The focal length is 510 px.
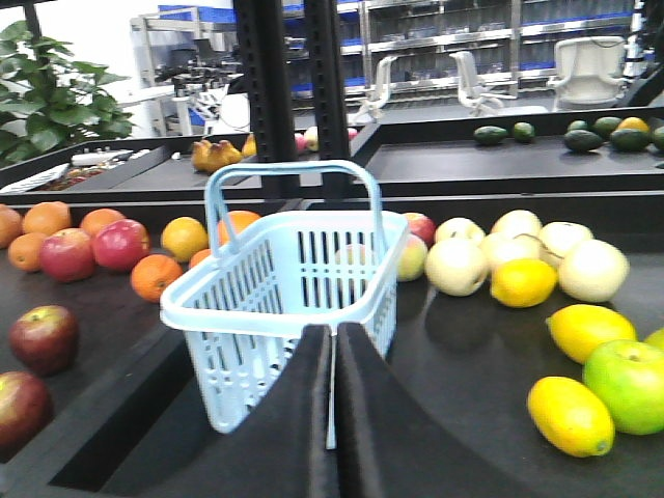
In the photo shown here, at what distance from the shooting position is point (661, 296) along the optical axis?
67.8 cm

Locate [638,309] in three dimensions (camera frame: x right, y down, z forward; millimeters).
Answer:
(390, 96, 654)

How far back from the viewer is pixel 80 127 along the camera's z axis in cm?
280.9

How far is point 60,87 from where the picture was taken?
9.122ft

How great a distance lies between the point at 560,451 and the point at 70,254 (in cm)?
80.4

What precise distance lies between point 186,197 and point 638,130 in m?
1.158

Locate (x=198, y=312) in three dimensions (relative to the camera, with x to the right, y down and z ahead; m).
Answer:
(-0.111, 0.067, 0.439)

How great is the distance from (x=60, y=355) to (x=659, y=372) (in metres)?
0.639

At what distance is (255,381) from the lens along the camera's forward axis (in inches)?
18.24

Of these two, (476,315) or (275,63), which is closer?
(476,315)

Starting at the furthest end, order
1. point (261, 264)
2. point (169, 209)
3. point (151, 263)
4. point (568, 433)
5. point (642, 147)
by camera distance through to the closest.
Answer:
1. point (642, 147)
2. point (169, 209)
3. point (151, 263)
4. point (261, 264)
5. point (568, 433)

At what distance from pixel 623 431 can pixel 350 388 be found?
0.468 m

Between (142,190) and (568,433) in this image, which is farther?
(142,190)

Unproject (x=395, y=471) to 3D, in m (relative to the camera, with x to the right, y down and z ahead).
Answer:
(0.008, 0.029, 0.064)

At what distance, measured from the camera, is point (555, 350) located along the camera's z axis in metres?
0.590

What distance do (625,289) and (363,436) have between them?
0.743m

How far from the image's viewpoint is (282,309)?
0.697m

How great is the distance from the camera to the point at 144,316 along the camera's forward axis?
77.1 centimetres

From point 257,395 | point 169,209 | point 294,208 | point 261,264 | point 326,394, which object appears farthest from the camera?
point 169,209

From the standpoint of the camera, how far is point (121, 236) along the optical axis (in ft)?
2.978

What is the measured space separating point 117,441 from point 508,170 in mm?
1098

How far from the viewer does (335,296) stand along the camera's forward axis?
2.246ft

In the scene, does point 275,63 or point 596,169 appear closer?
point 275,63
